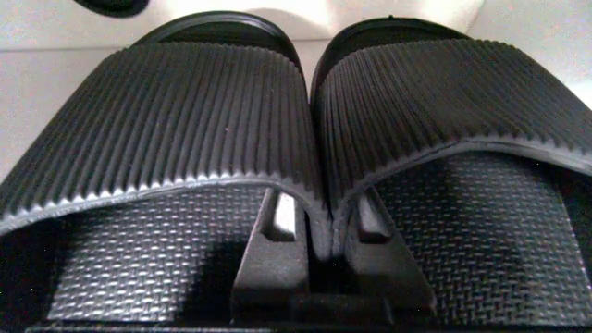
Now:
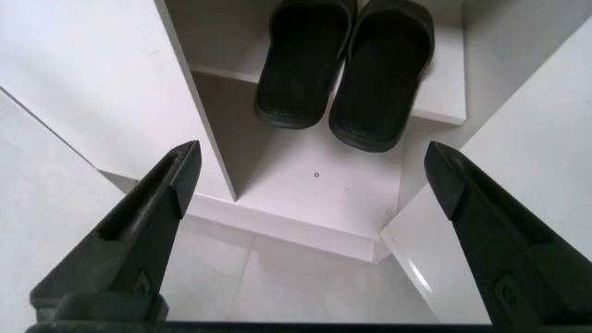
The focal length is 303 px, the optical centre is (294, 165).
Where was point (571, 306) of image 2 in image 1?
on the gripper
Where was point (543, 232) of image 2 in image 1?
on the gripper
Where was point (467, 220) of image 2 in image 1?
on the gripper
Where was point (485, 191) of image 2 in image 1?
on the gripper
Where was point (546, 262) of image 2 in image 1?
on the gripper
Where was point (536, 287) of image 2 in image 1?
on the gripper
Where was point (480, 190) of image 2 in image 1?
on the gripper
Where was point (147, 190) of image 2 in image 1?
on the gripper
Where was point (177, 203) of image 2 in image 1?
on the gripper
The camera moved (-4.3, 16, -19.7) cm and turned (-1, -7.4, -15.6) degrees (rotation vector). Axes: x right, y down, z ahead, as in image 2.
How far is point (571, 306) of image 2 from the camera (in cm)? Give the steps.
Match in image 1: it moves with the camera, so can't triangulate
Estimated depth ≈ 6.0 cm
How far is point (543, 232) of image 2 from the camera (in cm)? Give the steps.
Match in image 1: it moves with the camera, so can't triangulate
Estimated depth ≈ 7.6 cm
